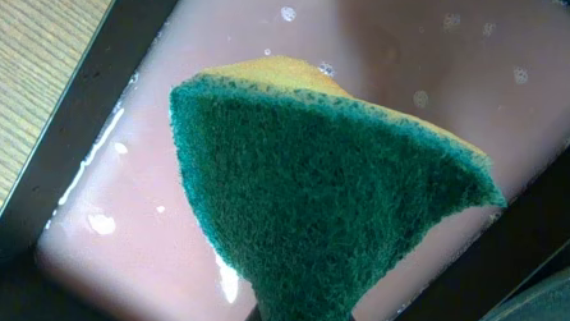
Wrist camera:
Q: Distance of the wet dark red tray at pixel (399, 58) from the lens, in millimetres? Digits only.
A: 178
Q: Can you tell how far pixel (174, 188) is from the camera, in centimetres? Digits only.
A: 20.7
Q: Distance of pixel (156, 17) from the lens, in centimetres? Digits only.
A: 17.4
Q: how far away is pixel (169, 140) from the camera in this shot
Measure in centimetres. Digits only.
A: 20.0
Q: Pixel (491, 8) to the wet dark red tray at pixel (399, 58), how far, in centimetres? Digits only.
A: 4.1
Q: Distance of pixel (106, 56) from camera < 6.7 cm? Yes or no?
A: No.
